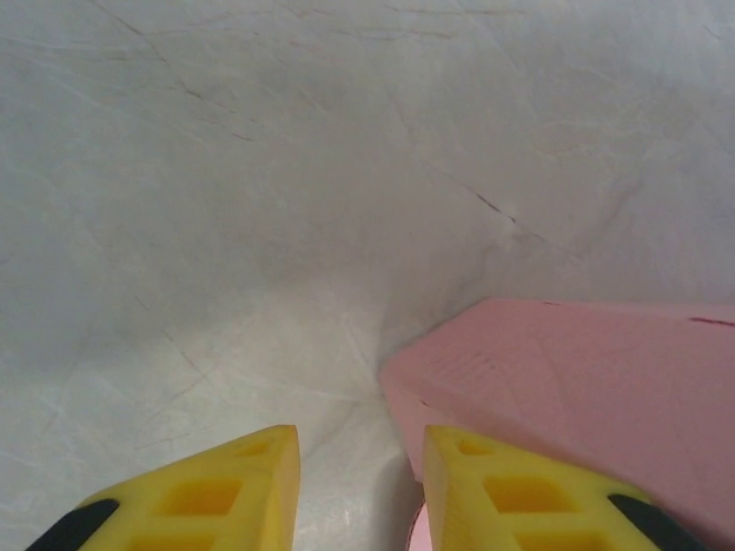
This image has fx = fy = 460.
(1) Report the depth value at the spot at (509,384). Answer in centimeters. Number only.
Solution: 10
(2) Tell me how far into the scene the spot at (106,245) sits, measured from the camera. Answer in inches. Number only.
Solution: 4
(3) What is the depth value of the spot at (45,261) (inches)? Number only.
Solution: 4
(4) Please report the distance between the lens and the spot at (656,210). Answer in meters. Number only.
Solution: 0.18
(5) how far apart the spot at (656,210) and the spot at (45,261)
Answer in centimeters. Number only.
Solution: 20
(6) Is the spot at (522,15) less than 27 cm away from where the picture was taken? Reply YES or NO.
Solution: YES
